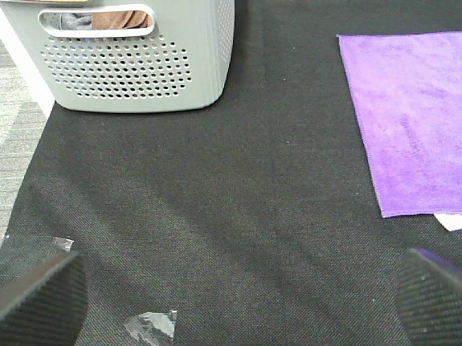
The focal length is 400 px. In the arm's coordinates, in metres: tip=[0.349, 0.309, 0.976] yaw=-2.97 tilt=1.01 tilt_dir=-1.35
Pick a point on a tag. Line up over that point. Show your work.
Tag: pixel (454, 221)
Spot straight below the gripper: below the picture
Gap right in the picture ≈ 0.204 m
Gap up in the picture ≈ 0.158 m
Picture right, in the arm's axes = (cos(yaw), sin(yaw)) = (cos(-2.97), sin(-2.97)) = (-0.985, -0.171)
Picture up, in the arm's axes = (-sin(yaw), cos(yaw)) = (0.171, -0.985)
Move = gap right * picture right + gap up * picture up = 0.204 * (-0.985, -0.171) + 0.158 * (0.171, -0.985) = (-0.174, -0.191) m
Target = tip + move = (0.349, 0.309) + (-0.174, -0.191) = (0.175, 0.118) m
Length of the move = sqrt((-0.174)^2 + (-0.191)^2) = 0.258 m
Already lined up (within 0.02 m)? 0.258 >= 0.02, so no
